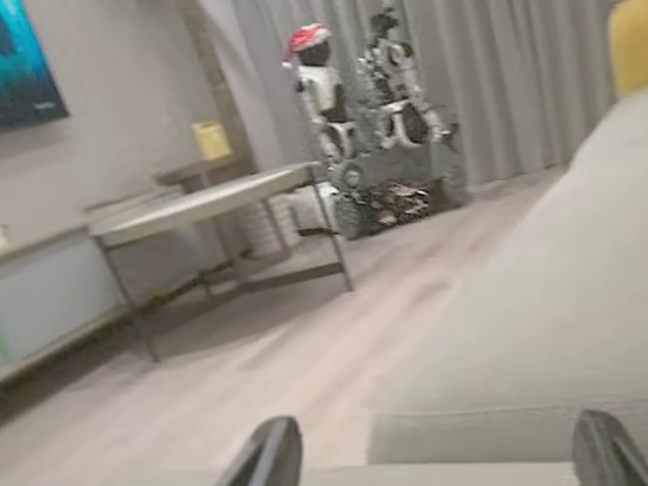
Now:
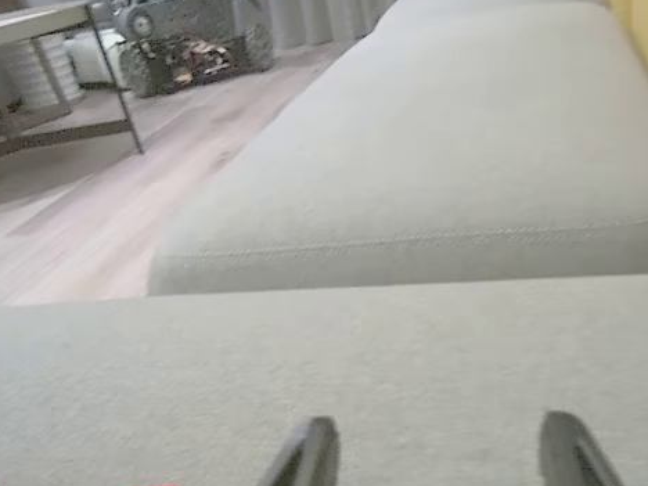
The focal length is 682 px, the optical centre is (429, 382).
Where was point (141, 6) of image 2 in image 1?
[353, 160]
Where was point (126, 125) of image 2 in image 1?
[339, 266]
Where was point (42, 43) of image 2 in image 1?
[270, 200]
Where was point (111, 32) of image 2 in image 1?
[327, 185]
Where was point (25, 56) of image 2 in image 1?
[256, 211]
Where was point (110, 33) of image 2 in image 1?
[326, 186]
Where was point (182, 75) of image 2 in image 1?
[386, 217]
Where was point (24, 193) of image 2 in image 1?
[250, 331]
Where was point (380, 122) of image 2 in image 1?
[601, 265]
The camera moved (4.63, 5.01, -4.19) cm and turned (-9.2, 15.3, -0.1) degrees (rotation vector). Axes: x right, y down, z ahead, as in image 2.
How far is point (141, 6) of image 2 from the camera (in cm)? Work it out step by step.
Match in image 1: (353, 160)
Lens distortion: small
Corrected for the turn = (353, 160) rotated by (9.2, -15.3, 0.1) degrees = (145, 8)
Shift in x = 145 - 141 = 4 px, too small to triangulate
Depth ≈ 301.3 cm
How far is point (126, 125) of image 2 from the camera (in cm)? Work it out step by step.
Match in image 1: (339, 266)
Lens distortion: small
Corrected for the turn = (339, 266) rotated by (9.2, -15.3, 0.1) degrees = (133, 134)
Shift in y = 134 - 125 = 9 px, too small to triangulate
Depth ≈ 223.3 cm
